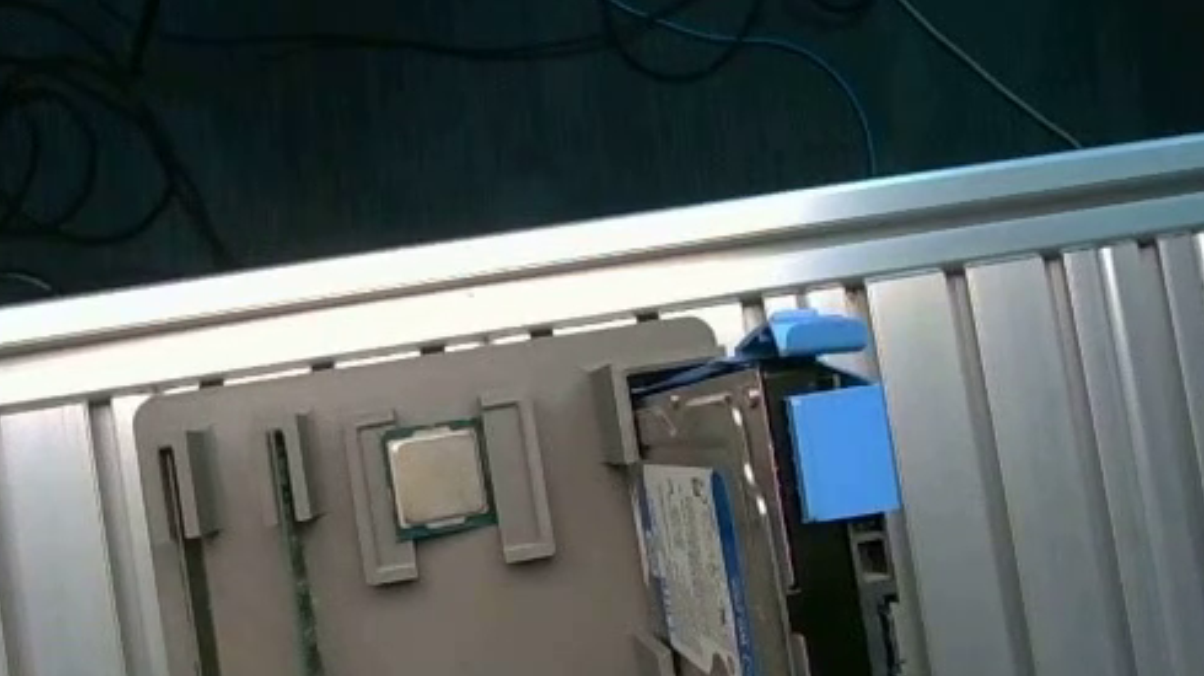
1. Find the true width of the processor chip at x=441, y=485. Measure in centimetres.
approximately 3.3 centimetres
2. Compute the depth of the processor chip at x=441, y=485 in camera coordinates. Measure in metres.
approximately 0.333 metres
